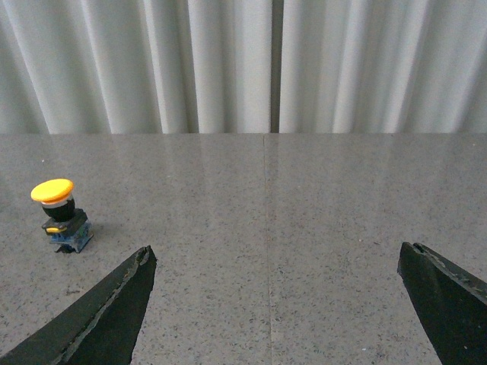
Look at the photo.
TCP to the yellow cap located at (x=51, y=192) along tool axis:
0.18 metres
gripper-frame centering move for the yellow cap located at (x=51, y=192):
0.20 metres to the left / 0.09 metres down
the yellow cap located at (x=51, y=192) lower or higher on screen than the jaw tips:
higher
